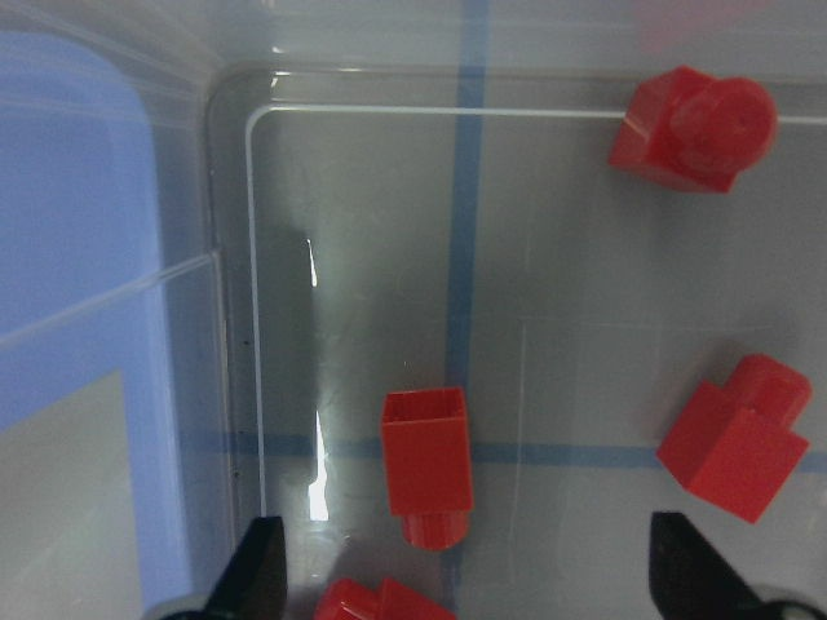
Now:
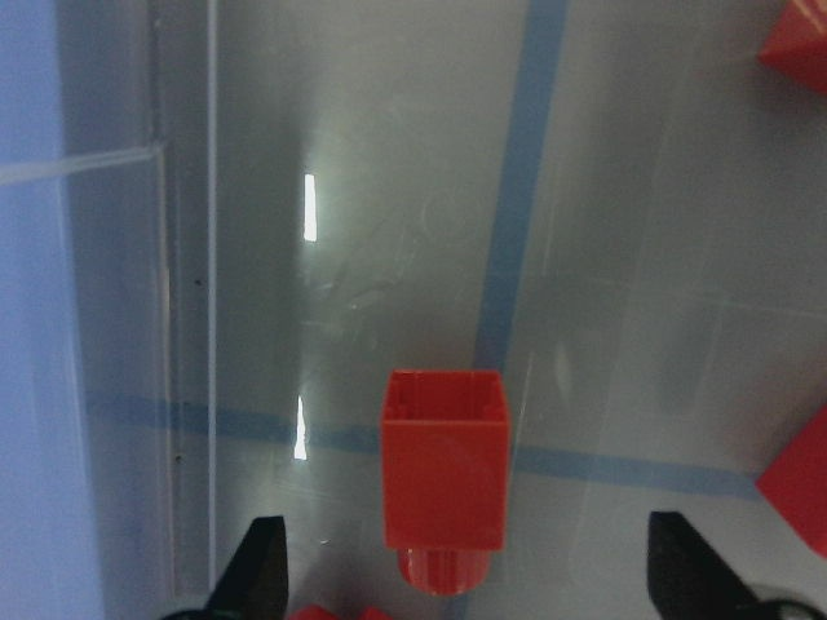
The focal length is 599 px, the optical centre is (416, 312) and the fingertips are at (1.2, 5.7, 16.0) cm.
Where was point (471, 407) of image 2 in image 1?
[443, 412]
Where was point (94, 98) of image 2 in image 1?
[178, 228]
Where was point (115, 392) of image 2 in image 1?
[195, 428]
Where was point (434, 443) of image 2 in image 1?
[418, 436]
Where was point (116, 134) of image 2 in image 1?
[191, 248]
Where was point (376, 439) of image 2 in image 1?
[381, 446]
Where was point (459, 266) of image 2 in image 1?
[427, 316]
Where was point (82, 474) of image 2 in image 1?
[174, 487]
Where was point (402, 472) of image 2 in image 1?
[398, 459]
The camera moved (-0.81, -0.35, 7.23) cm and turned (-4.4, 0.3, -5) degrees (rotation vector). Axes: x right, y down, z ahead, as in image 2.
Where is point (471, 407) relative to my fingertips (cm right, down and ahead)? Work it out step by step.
In image 1: (443, 412)
Lens distortion: small
With the camera's turn undone = (443, 412) rotated by (4.4, -0.3, 5) degrees = (433, 367)
Disparity in y = 367 − 407 = -40 px
Pixels from centre = 367 − 312 = 55 px
Depth = (focal length × move down − pixels from centre × move ahead) / disparity = (599 × (-0.35) − 55 × 7.23) / (-40) = (-209.65 − 397.65) / (-40) = -607.3 / (-40) = 15.2 cm
Right of the camera = (x − centre x) × depth / focal length = (471 − 416) × 15.2 / 599 = 1.4 cm
Down from the camera = (y − centre y) × depth / focal length = (407 − 312) × 15.2 / 599 = 2.4 cm
From the fingertips = (right, down, depth) − fingertips = (1.4, 2.4, 15.2) − (1.2, 5.7, 16.0) = (0.2, -3.3, -0.8) cm
Is that point where the fingertips would close? no
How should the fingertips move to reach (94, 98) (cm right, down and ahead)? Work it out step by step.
In image 1: (178, 228)
Lens distortion: small
With the camera's turn undone = (178, 228) rotated by (4.4, -0.3, 5) degrees = (181, 159)
Disparity in x = 181 − 94 = 87 px
Pixels from centre = 181 − 416 = -235 px
Depth = (focal length × move right − pixels from centre × move ahead) / disparity = (599 × (-0.81) − (-235) × 7.23) / 87 = (-485.19 − (-1699.05)) / 87 = 1213.86 / 87 = 14.0 cm
Right of the camera = (x − centre x) × depth / focal length = (94 − 416) × 14.0 / 599 = -7.5 cm
Down from the camera = (y − centre y) × depth / focal length = (98 − 312) × 14.0 / 599 = -5.0 cm
From the fingertips = (right, down, depth) − fingertips = (-7.5, -5.0, 14.0) − (1.2, 5.7, 16.0) = (-8.7, -10.7, -2.0) cm
Is that point where the fingertips would close? no
